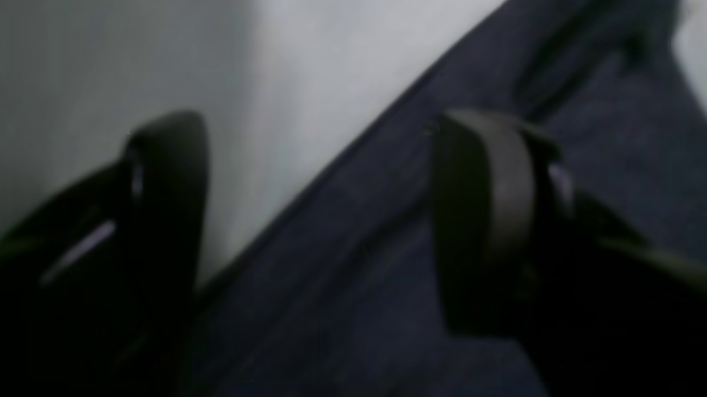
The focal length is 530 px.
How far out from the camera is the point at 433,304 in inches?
8.58

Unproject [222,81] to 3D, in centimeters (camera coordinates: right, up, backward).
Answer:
(-4.8, 4.2, -18.8)

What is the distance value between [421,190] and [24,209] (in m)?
0.144

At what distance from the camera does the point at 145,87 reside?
0.583ft

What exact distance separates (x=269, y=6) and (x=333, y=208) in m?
0.081

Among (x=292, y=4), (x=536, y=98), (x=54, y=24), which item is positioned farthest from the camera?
(x=536, y=98)

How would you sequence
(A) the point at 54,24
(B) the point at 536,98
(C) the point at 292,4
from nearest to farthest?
(A) the point at 54,24 → (C) the point at 292,4 → (B) the point at 536,98

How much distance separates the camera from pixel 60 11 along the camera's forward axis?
0.167 metres

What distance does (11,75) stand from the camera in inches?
6.36

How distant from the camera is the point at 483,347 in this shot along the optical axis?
227mm

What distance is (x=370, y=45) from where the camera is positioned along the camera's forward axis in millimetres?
212

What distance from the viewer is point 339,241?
0.203 m

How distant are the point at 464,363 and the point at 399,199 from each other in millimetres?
73

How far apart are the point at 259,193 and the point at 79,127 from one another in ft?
0.211

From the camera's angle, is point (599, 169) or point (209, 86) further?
point (599, 169)

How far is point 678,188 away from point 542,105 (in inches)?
3.39

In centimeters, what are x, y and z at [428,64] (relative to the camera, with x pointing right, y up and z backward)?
(3.1, 5.7, -22.2)

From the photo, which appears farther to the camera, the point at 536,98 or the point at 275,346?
the point at 536,98

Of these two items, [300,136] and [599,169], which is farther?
[599,169]

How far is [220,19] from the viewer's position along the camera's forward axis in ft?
0.617

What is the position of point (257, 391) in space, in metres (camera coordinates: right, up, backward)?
(-0.035, -0.069, -0.189)

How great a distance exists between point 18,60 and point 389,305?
0.157 metres

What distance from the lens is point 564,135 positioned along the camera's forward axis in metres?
0.246
